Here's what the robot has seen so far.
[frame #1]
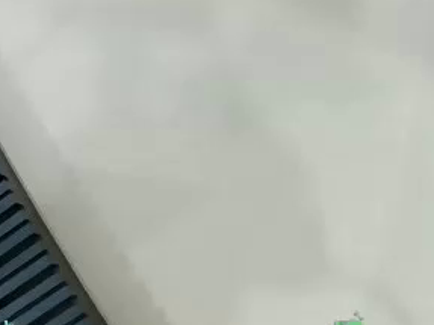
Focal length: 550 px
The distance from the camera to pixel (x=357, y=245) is 10 inches.
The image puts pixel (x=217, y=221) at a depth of 10 inches.
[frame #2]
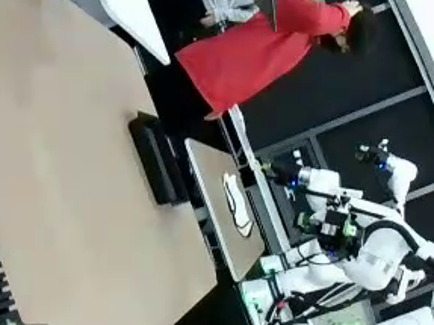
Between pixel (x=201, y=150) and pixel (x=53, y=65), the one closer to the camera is pixel (x=53, y=65).
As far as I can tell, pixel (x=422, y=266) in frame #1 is 9 inches from the camera.
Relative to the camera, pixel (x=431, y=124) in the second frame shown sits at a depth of 194 inches.
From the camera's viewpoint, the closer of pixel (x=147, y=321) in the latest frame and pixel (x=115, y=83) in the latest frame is pixel (x=147, y=321) in the latest frame.
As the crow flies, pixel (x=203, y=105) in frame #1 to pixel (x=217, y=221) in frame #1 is 2 inches.
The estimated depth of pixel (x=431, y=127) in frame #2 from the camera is 194 inches.
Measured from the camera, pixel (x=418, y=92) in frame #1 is 10 inches away.
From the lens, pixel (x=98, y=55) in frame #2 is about 39 inches away.
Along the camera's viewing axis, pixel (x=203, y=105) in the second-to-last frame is 10 inches out.
